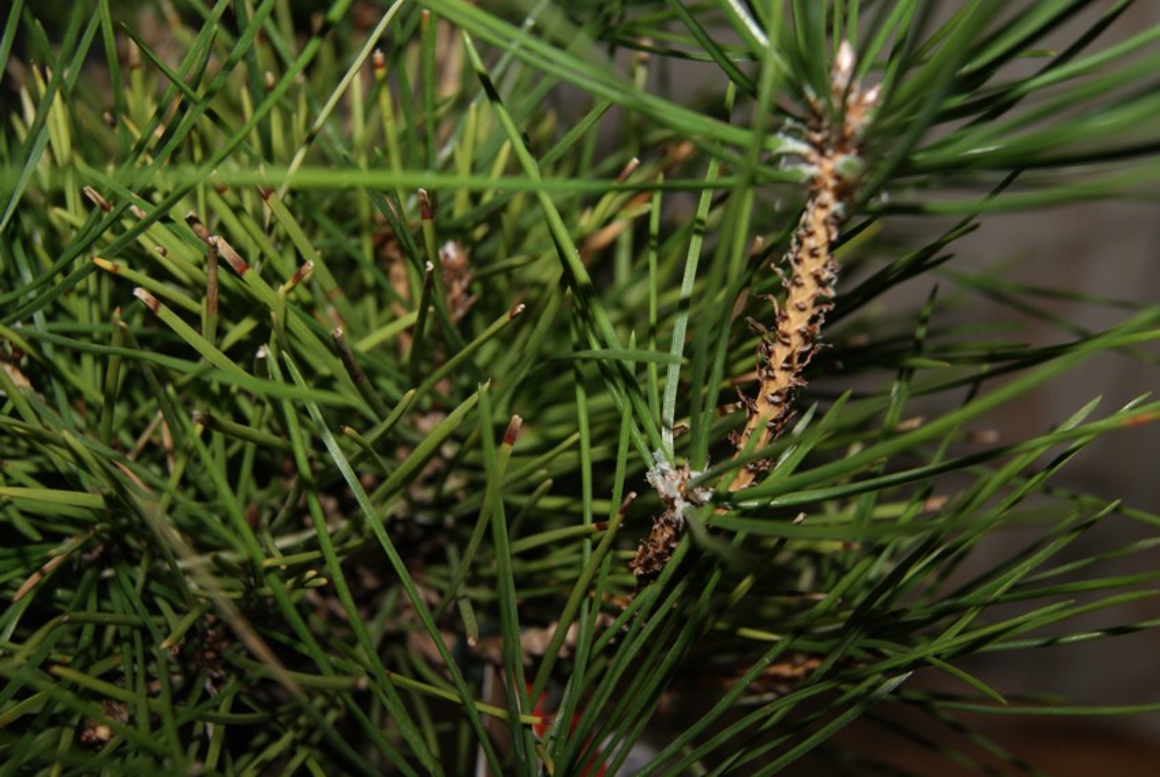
How far off is the yellow-brown stem section at pixel x=794, y=318 from whoever took this picture? Answer in a sentence.
Answer:
The yellow-brown stem section at pixel x=794, y=318 lies at roughly 17.9 centimeters from the camera.
How wide should I open the fingers to get around the yellow-brown stem section at pixel x=794, y=318? Answer in a sentence.
Answer:
Edge to edge, the yellow-brown stem section at pixel x=794, y=318 spans 0.5 centimeters.
